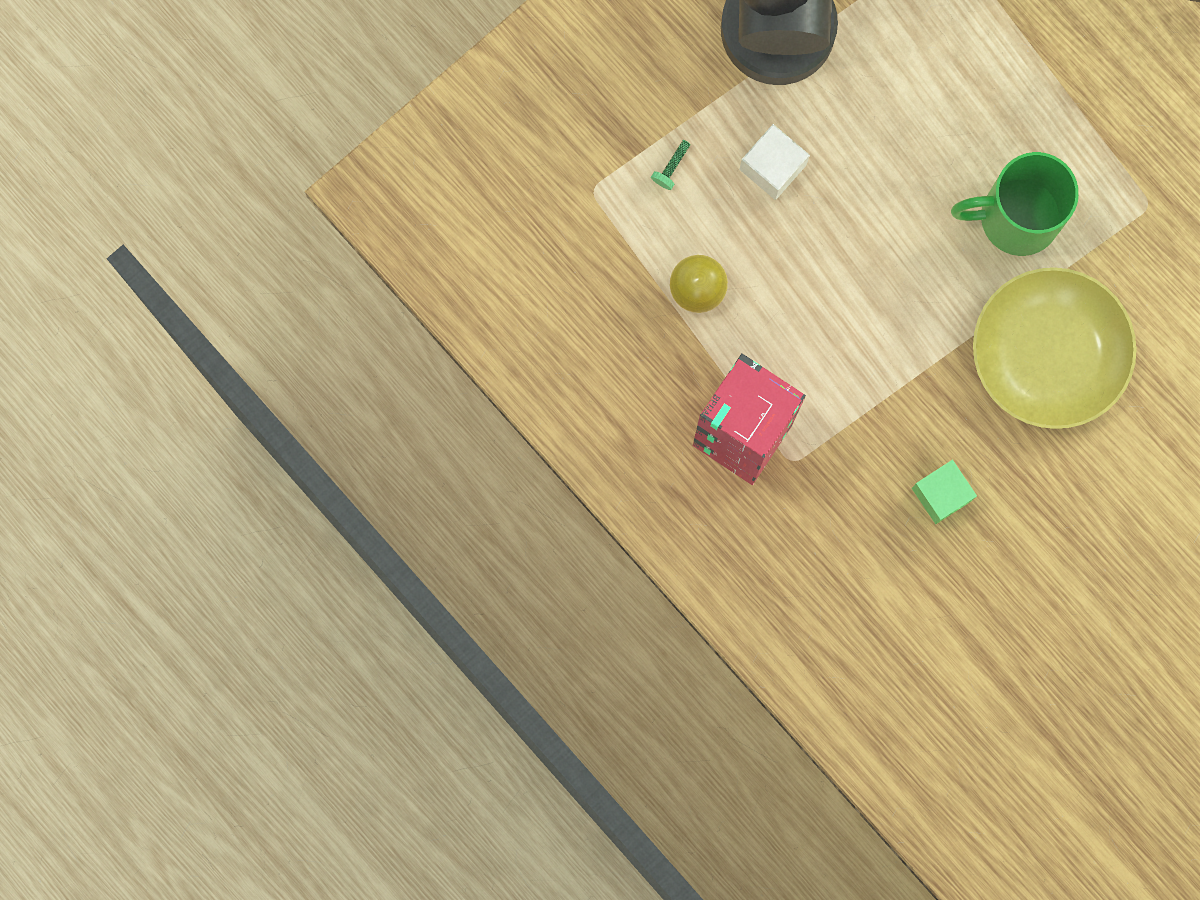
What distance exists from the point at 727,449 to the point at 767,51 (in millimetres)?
394

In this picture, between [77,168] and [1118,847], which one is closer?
[1118,847]

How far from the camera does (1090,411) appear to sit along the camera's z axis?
9.427 ft

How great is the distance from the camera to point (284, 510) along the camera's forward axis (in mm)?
3597

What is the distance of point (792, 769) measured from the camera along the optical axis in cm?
355.6

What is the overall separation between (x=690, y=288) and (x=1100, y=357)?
41.0 centimetres

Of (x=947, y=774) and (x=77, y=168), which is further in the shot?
(x=77, y=168)

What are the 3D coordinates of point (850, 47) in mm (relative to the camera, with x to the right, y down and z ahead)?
(250, -401, 2944)

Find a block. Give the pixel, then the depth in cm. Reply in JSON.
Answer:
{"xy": [944, 492], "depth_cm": 284.2}

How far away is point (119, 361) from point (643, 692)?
2.488 feet

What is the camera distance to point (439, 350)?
3.624 metres

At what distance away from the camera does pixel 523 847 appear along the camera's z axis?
3.543 m

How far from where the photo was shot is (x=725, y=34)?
2912mm

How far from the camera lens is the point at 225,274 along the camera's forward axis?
363.6 centimetres

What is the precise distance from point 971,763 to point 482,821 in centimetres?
87.0

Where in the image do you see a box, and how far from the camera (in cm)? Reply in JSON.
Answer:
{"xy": [747, 419], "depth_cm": 268.6}

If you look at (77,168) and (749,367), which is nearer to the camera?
(749,367)

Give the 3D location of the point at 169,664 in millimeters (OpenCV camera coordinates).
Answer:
(-520, 259, 3572)

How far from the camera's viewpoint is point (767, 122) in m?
2.934
